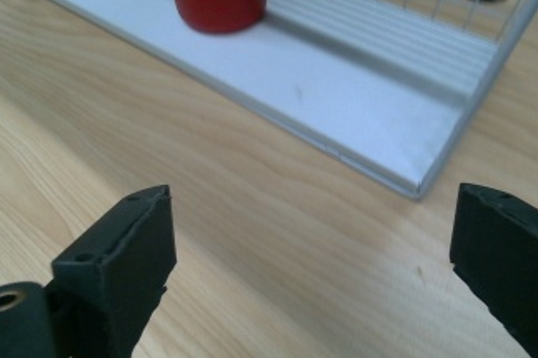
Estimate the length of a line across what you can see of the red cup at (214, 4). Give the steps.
True span ≈ 6.8 cm
Endpoints: (177, 4), (265, 4)
Span in the image = 265 − 177 = 88 px
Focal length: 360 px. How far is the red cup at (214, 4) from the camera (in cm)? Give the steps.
Distance = focal length × true span ÷ span in the image = 360 × 6.8 ÷ 88 = 27.8 cm
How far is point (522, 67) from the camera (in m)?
0.279
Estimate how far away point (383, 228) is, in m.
0.202
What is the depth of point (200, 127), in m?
0.246
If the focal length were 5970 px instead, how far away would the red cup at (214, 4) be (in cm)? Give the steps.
Distance = focal length × true span ÷ span in the image = 5970 × 6.8 ÷ 88 = 461.3 cm
